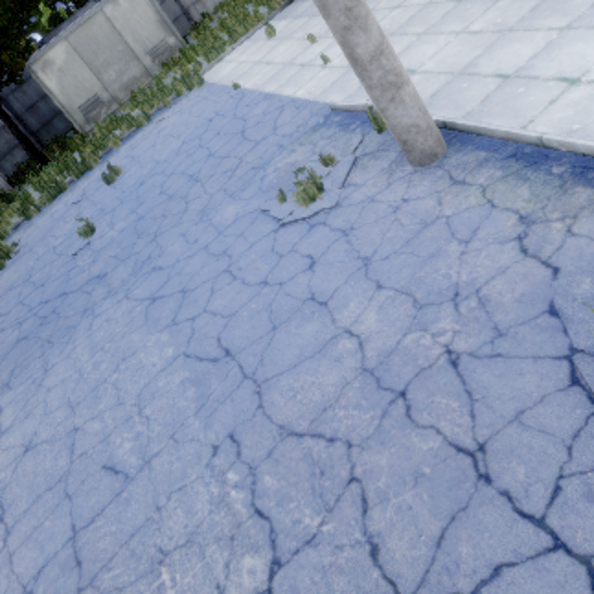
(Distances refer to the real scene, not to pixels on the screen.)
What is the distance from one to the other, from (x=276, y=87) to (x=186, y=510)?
379 inches

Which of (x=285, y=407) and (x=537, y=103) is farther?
(x=537, y=103)

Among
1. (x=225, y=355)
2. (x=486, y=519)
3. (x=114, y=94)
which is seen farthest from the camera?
(x=114, y=94)

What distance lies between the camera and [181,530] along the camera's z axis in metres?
5.48

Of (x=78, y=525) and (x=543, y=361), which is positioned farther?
(x=78, y=525)

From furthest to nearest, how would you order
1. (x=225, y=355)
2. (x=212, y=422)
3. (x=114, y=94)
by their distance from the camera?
(x=114, y=94) → (x=225, y=355) → (x=212, y=422)

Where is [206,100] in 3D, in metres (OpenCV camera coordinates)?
(-2.44, -5.34, 15.11)

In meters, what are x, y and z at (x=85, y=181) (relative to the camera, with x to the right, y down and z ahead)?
(-6.19, -3.39, 16.25)

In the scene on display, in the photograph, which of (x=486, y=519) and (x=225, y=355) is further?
(x=225, y=355)

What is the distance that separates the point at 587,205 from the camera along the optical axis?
5.54 meters

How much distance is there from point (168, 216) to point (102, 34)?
13.3 m

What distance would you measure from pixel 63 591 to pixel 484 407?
163 inches

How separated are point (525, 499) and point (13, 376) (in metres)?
8.15

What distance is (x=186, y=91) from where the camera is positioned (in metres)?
17.0

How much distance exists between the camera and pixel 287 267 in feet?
24.3

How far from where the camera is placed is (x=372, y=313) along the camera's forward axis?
19.9 feet

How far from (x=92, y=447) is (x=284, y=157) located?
542 cm

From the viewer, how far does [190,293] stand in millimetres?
8291

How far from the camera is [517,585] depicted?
3.90 meters

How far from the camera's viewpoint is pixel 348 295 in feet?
21.1

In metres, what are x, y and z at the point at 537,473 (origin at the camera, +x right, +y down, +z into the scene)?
(1.50, 1.07, 4.25)

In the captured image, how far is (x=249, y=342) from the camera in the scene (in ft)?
22.3

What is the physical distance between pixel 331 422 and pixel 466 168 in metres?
3.34
